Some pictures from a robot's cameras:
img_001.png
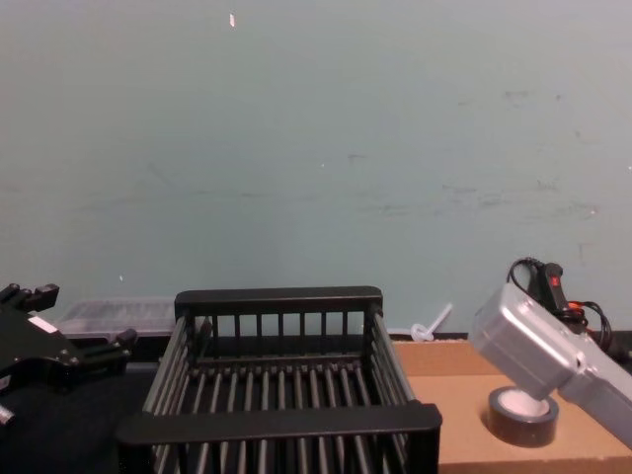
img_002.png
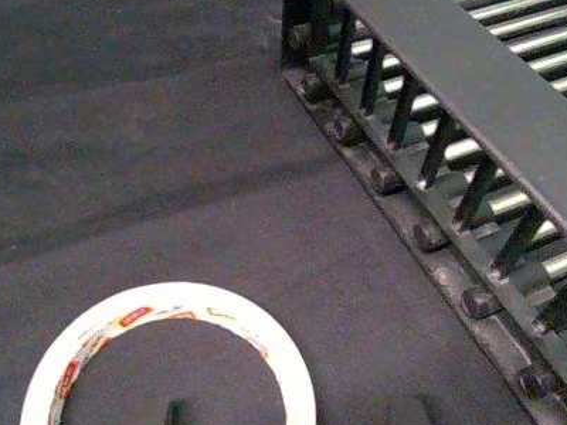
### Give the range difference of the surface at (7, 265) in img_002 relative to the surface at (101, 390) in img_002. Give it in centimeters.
The distance from the camera to the surface at (7, 265) in img_002 exceeds that to the surface at (101, 390) in img_002 by 3.0 cm.

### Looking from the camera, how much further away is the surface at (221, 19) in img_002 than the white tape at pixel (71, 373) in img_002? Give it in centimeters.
The difference in camera distance, the surface at (221, 19) in img_002 minus the white tape at pixel (71, 373) in img_002, is 14.1 cm.

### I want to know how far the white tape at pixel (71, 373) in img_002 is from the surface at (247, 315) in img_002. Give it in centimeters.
The actual distance between the white tape at pixel (71, 373) in img_002 and the surface at (247, 315) in img_002 is close to 6.2 cm.

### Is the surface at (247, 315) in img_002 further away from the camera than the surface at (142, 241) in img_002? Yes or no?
no

